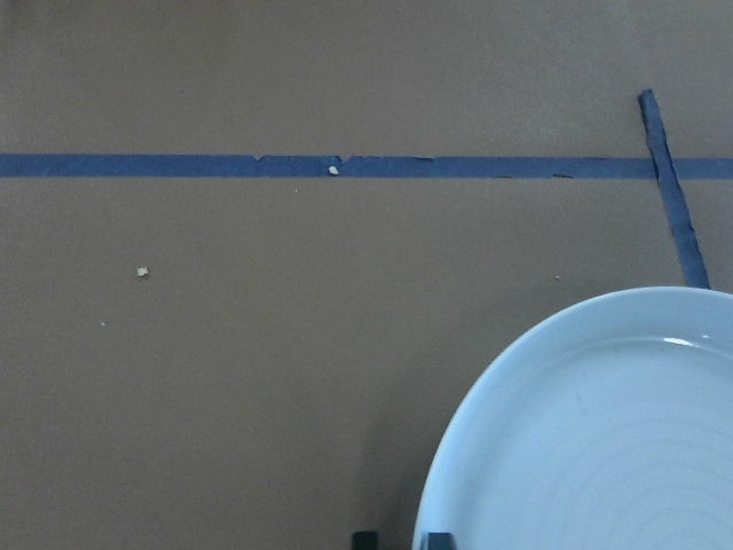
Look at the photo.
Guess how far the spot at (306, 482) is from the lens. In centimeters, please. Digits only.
17.0
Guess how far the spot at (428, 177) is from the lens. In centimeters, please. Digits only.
21.2
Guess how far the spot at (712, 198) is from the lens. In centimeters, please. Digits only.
22.3
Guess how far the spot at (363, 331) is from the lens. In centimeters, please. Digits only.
18.8
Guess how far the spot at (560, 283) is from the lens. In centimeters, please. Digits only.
20.2
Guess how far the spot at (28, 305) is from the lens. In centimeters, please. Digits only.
17.9
